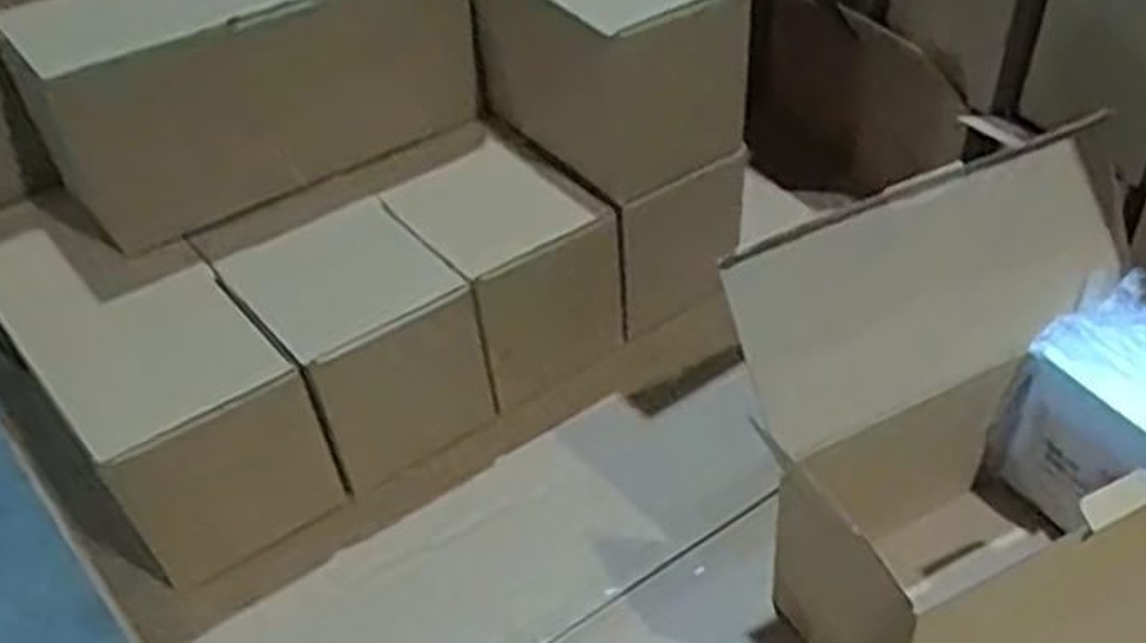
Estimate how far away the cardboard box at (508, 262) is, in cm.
61.5
